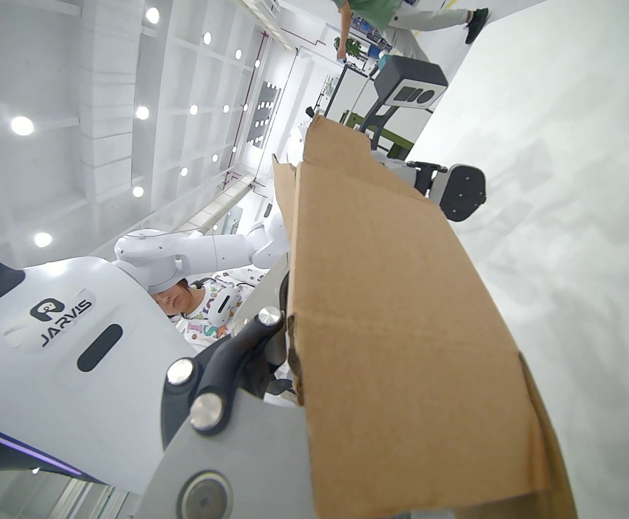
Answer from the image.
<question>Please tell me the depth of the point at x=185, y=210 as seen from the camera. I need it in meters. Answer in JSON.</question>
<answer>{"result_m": 5.751}</answer>
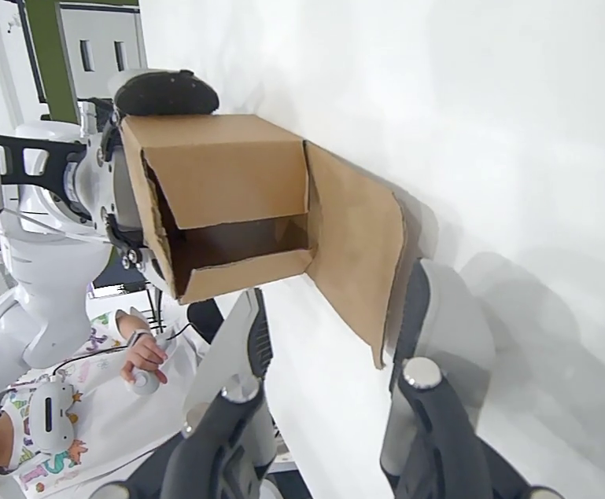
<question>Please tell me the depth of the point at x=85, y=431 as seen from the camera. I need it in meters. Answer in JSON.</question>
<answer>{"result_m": 0.851}</answer>
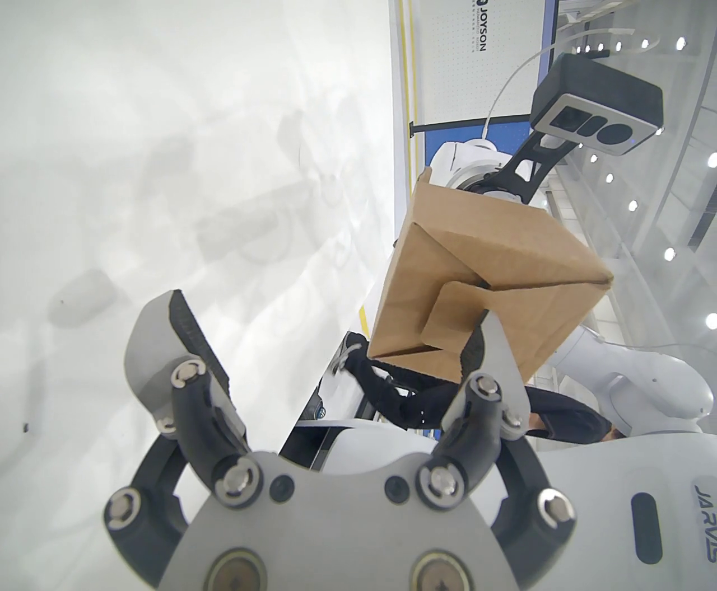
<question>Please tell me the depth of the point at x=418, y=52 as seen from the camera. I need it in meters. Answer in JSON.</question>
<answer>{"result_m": 2.239}</answer>
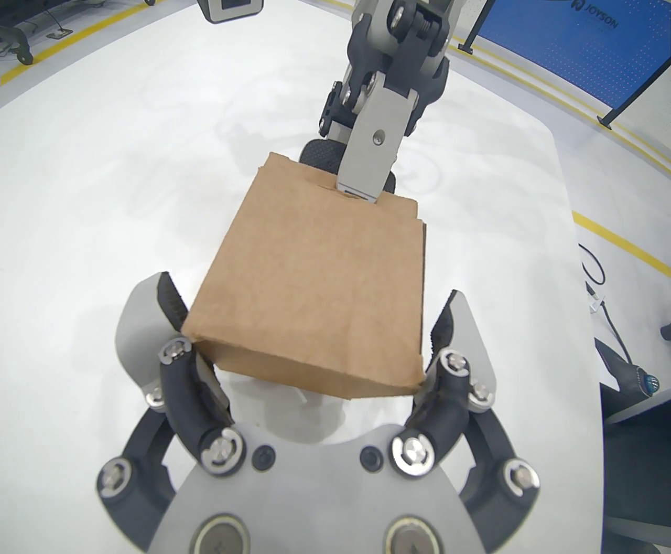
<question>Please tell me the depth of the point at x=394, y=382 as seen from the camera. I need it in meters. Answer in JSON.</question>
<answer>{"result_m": 0.083}</answer>
